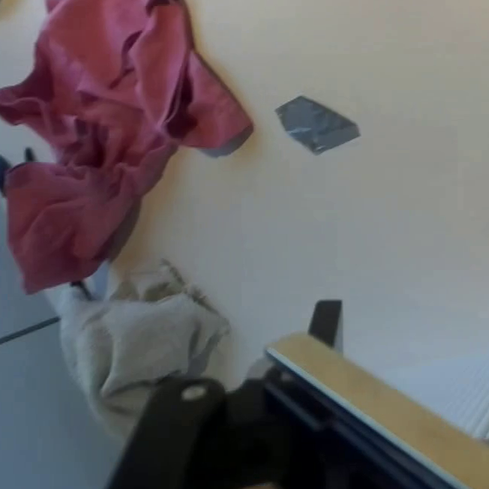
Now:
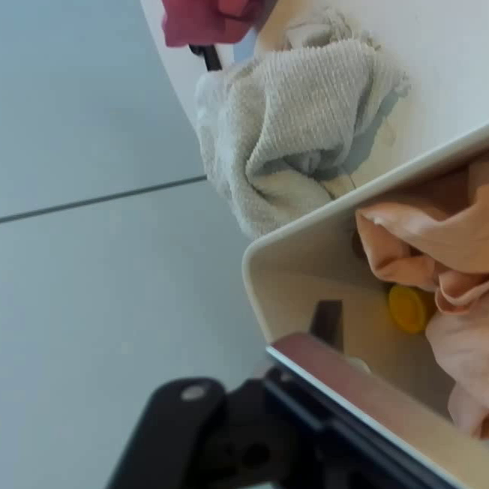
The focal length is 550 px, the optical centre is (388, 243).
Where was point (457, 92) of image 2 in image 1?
[263, 340]
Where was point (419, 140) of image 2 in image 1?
[241, 367]
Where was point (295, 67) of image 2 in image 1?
[136, 321]
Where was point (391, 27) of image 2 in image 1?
[213, 284]
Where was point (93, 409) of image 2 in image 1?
out of view
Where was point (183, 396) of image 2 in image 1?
on the gripper
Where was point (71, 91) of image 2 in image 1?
out of view
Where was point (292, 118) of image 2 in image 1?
[135, 360]
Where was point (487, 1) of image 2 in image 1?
[277, 285]
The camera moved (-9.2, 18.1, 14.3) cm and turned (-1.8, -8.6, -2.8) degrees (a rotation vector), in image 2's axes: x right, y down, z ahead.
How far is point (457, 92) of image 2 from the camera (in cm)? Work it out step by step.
In image 1: (263, 340)
Lens distortion: small
Without the rotation = (263, 340) rotated by (1.8, 8.6, 2.8) degrees = (344, 316)
Shift in y = 316 − 92 = 224 px
Pixels from centre = 316 − 243 = 73 px
Depth = (focal length × move down − pixels from centre × move ahead) ÷ shift = (550 × 18.1 − 73 × 14.3) ÷ 224 = (9955 − 1043.9) ÷ 224 = 8911.1 ÷ 224 = 39.8 cm
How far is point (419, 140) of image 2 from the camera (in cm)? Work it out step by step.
In image 1: (241, 367)
Lens distortion: small
Without the rotation = (241, 367) rotated by (1.8, 8.6, 2.8) degrees = (322, 341)
Shift in y = 341 − 140 = 201 px
Pixels from centre = 341 − 243 = 98 px
Depth = (focal length × move down − pixels from centre × move ahead) ÷ shift = (550 × 18.1 − 98 × 14.3) ÷ 201 = (9955 − 1401.4) ÷ 201 = 8553.6 ÷ 201 = 42.6 cm
